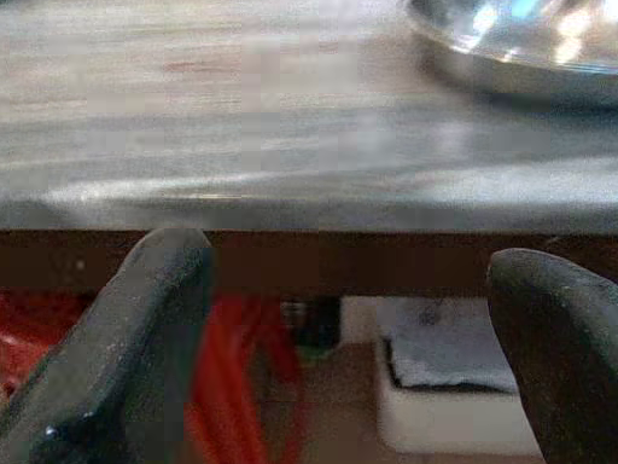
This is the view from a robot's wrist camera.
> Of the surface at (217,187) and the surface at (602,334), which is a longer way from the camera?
The surface at (217,187).
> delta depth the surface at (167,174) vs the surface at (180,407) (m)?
0.111 m.
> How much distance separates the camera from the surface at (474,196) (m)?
0.176 m.
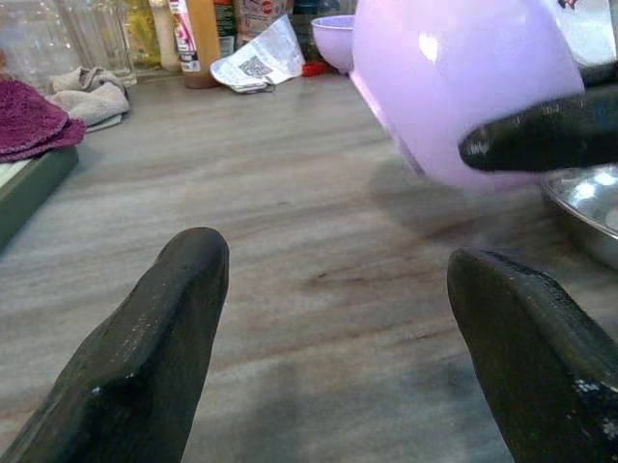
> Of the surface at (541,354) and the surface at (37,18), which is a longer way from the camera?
The surface at (37,18).
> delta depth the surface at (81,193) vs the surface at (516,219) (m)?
0.045 m.
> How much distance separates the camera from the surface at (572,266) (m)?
0.193 m.
